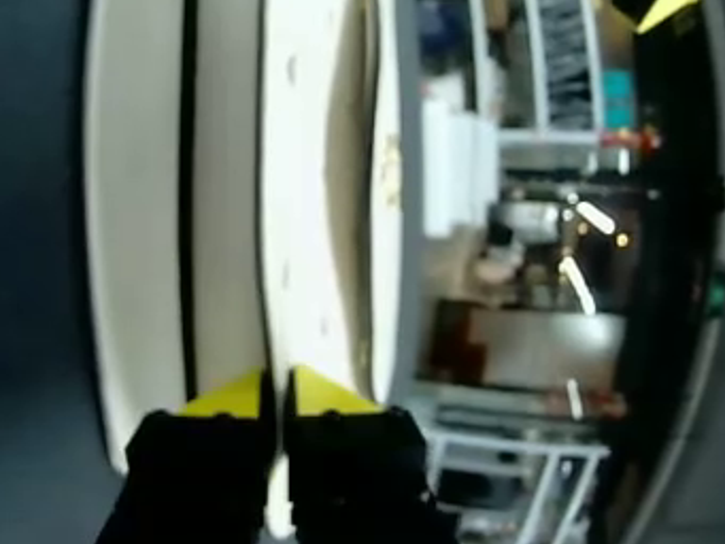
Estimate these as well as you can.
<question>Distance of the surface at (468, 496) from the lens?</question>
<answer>346 centimeters.</answer>
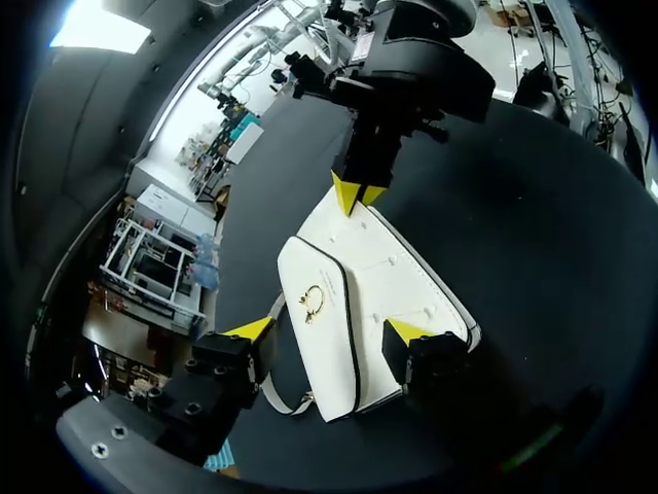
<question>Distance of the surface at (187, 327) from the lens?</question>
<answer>276 centimeters.</answer>
